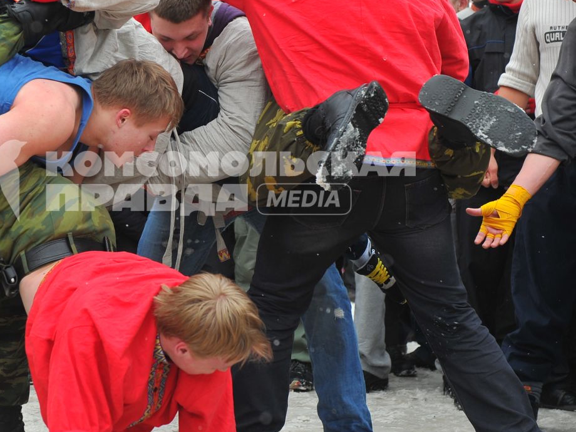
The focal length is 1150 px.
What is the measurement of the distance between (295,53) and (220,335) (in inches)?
38.6

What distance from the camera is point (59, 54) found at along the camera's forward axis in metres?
3.29

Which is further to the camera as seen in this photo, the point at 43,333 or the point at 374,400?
the point at 374,400

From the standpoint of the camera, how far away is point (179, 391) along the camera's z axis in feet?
9.28

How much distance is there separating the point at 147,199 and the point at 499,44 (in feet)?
6.44

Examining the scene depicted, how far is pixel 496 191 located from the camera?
516 centimetres

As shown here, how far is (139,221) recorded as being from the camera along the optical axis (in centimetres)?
466

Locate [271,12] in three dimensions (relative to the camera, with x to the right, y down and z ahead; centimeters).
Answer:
(-5, -58, 326)

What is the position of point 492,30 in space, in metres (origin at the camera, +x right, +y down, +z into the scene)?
(0.91, -0.83, 5.25)

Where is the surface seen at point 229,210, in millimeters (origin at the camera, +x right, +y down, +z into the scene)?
(-186, -19, 3653)

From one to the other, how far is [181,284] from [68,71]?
36.0 inches

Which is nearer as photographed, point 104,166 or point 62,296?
point 62,296

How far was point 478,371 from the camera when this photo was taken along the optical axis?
10.8 ft

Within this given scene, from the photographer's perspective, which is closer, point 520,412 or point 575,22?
point 520,412

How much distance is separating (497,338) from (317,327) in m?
1.71

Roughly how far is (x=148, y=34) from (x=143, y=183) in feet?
1.47

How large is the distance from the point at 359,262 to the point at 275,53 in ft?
4.18

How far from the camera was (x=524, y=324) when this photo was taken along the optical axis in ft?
15.5

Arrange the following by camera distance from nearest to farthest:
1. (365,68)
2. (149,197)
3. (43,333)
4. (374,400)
(43,333)
(365,68)
(149,197)
(374,400)

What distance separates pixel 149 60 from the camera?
3.31 metres

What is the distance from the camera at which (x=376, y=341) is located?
16.6 ft

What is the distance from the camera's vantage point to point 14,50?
3.02 metres

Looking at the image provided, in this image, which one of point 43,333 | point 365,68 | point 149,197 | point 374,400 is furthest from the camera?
point 374,400
